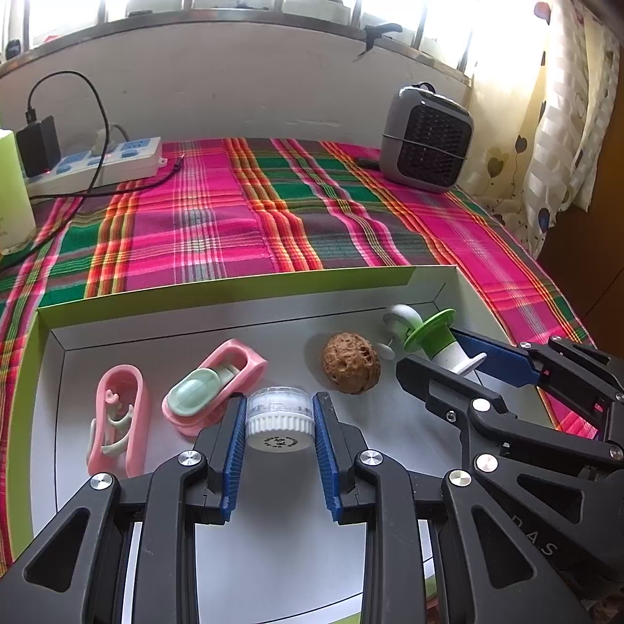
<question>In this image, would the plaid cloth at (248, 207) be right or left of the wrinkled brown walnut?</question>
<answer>Left.</answer>
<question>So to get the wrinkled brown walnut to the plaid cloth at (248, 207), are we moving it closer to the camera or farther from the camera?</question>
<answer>Farther.</answer>
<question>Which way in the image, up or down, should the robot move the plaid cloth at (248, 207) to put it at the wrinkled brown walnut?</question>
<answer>Down.</answer>
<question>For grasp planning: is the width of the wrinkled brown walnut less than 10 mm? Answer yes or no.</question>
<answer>No.</answer>
